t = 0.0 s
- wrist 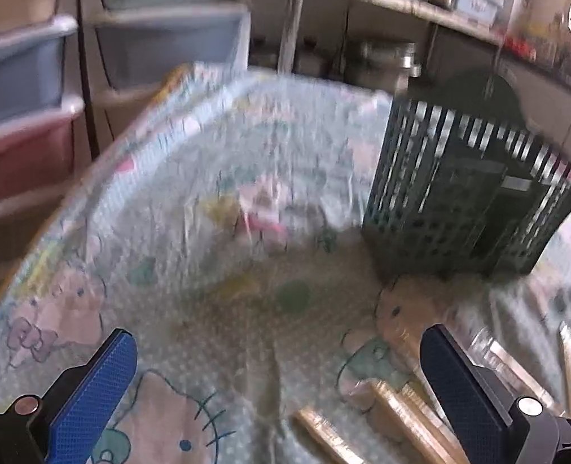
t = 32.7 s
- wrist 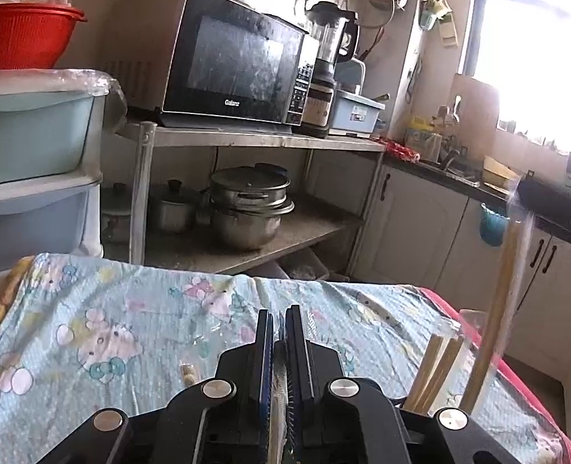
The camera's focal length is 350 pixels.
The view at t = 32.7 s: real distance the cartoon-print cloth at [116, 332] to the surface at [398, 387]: 0.37m.
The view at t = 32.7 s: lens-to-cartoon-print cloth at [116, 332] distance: 0.39m.
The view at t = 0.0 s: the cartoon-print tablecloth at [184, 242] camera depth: 0.25m.
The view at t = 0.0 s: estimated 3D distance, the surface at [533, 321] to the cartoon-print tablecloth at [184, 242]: 0.30m.
